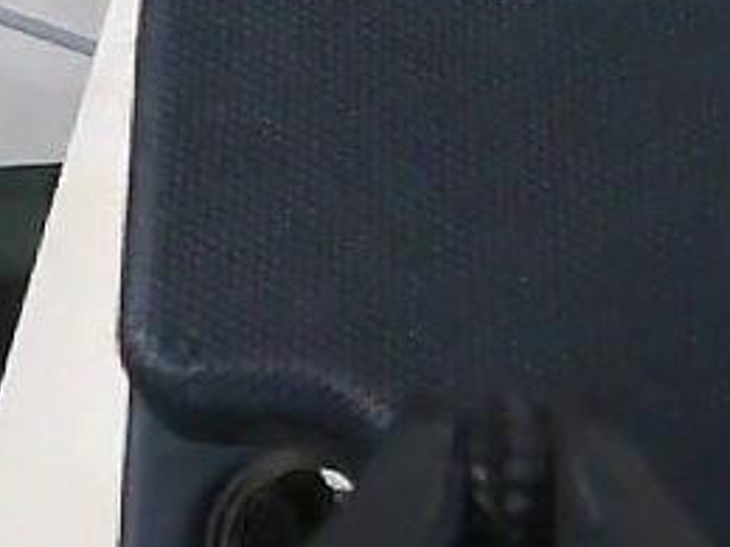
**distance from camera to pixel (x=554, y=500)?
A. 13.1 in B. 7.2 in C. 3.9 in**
C

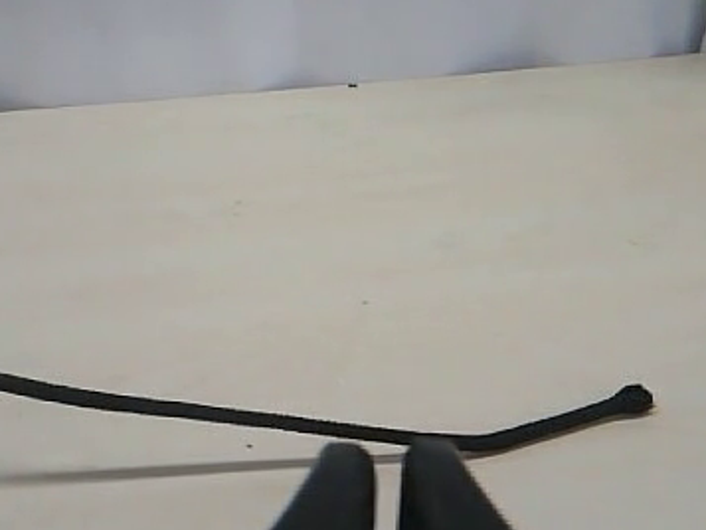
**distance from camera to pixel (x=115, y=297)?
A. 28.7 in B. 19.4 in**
B

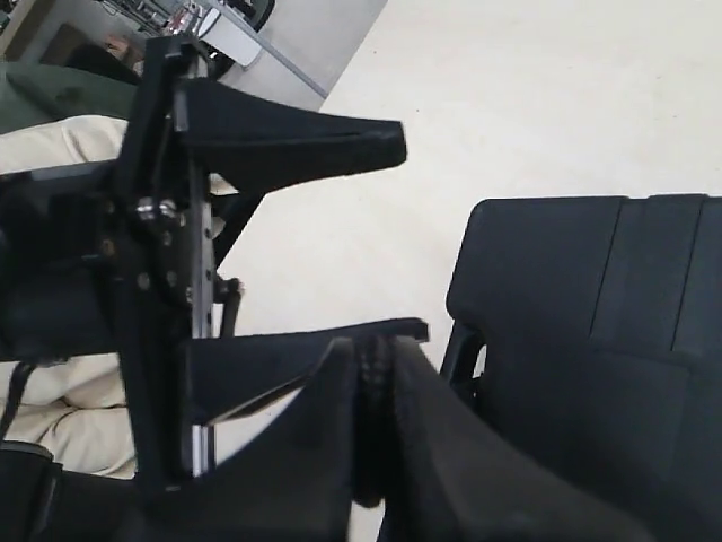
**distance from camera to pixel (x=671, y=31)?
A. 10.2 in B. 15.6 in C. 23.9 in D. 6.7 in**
B

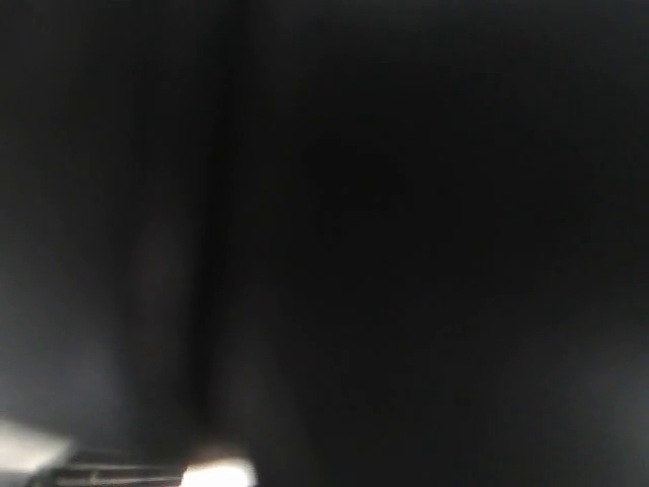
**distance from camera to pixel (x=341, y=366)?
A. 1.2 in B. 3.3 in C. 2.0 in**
C

